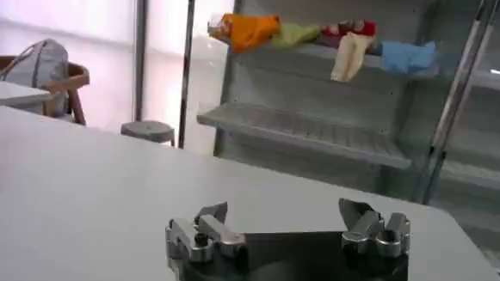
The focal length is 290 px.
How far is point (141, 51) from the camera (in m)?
1.819
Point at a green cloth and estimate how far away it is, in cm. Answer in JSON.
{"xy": [295, 34], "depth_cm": 102.9}
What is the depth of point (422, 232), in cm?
50.9
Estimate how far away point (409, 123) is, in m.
1.329
